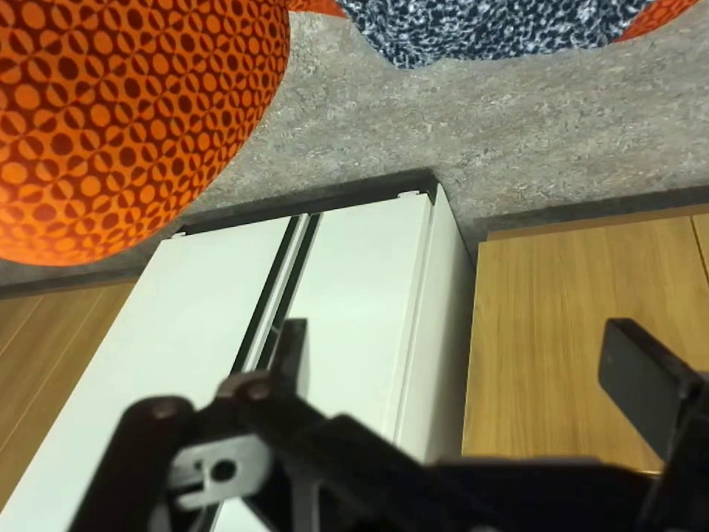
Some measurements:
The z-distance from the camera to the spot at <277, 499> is 111mm.
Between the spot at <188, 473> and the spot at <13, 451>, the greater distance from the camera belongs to the spot at <13, 451>.
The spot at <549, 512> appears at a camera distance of 85mm.
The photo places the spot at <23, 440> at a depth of 1715mm.
